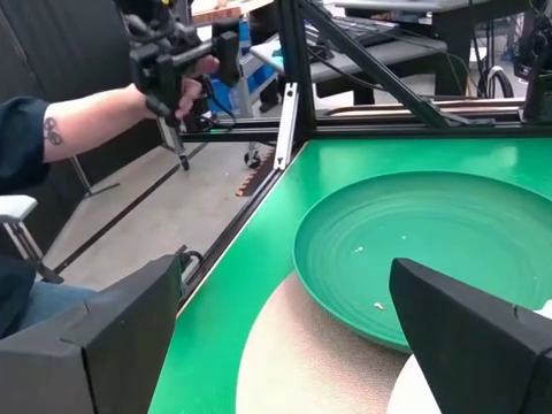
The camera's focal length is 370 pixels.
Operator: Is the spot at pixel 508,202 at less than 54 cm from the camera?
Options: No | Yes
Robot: Yes
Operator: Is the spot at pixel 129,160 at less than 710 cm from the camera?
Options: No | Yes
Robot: Yes
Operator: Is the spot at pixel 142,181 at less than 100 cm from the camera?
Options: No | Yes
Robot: No
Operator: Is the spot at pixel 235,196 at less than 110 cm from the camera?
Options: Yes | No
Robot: No
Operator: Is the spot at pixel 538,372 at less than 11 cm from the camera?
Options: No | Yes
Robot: Yes
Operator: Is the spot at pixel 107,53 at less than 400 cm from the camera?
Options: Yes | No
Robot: Yes
